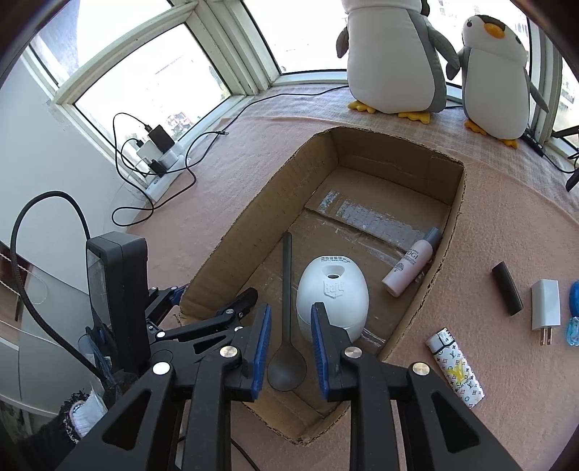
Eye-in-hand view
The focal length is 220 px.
1. Which of these two is further from the camera: the spot at x=364, y=120, the spot at x=325, y=70?
spot at x=325, y=70
2. The spot at x=372, y=101 — depth in inches? Just the number.
11.8
3. please estimate depth for the spot at x=277, y=389
[inches] Just the number.
7.0
4. What's the distance to the spot at x=330, y=151 from the camera position in inches? Just the number.
10.0
5. Please report the distance between the lens and the spot at x=395, y=244. [inches] Just the number.
7.9
6. Determine whether the spot at x=211, y=393 is positioned at a distance of less than 4 inches from the camera. Yes or no?
Yes
7. The spot at x=330, y=151 is how far from the spot at x=211, y=393 in inches? Just the number.
10.6
8. How long would a straight line from the spot at x=364, y=120 to the spot at x=325, y=70 be in inches? Just the number.
10.3
